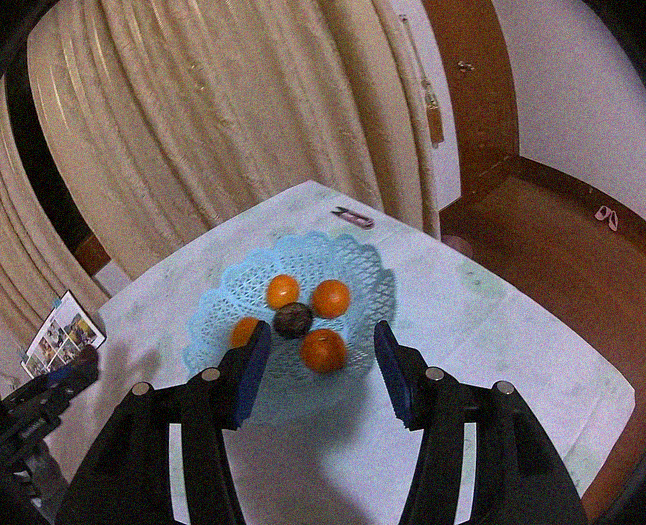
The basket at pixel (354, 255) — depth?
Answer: 0.255 metres
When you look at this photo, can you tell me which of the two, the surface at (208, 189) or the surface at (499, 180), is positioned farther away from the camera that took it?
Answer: the surface at (499, 180)
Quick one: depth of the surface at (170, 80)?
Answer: 0.469 metres
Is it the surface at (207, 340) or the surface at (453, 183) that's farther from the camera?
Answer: the surface at (453, 183)
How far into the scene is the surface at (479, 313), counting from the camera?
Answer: 0.195 metres
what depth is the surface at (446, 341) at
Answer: 0.190 metres
